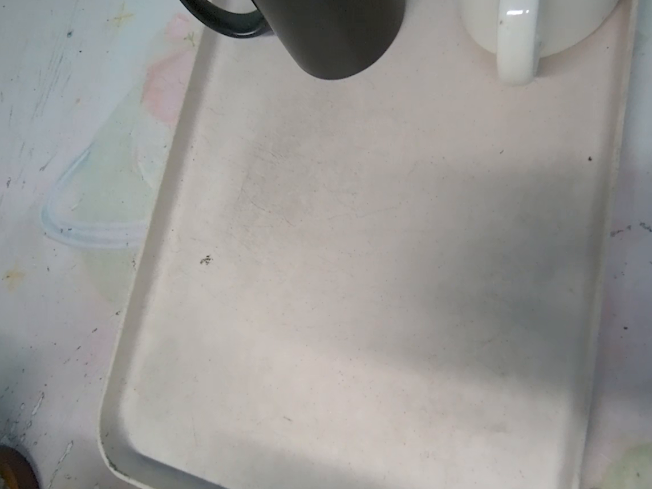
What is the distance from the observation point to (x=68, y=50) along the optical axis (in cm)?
40.7

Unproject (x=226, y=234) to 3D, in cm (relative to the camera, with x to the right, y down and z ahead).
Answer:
(-6.0, -0.4, 26.4)

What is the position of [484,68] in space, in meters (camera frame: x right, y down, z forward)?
(0.090, -0.090, 0.214)

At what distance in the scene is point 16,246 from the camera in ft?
1.196

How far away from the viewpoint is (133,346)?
0.898 feet

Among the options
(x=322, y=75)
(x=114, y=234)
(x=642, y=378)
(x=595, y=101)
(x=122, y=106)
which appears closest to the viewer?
(x=642, y=378)

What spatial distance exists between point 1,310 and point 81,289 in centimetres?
8.5

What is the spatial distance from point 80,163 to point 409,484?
1.111 feet

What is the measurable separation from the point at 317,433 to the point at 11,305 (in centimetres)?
28.3

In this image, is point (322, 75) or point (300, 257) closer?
point (300, 257)

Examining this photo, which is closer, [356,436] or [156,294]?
[356,436]

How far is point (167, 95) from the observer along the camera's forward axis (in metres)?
0.333

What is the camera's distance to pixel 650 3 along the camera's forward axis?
186 millimetres

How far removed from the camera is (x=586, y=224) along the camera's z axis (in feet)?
0.548

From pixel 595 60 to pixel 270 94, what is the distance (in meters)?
0.194

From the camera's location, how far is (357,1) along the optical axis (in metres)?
0.215

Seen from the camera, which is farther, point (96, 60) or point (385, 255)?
point (96, 60)

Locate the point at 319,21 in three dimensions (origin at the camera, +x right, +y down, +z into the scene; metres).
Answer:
(0.000, -0.107, 0.220)

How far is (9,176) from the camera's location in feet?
1.296

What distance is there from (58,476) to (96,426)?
43mm

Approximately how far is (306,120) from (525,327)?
176 mm

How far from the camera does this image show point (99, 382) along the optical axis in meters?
0.285

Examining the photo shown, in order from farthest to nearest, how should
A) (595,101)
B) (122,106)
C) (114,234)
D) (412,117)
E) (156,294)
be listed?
(122,106) > (114,234) > (156,294) > (412,117) > (595,101)
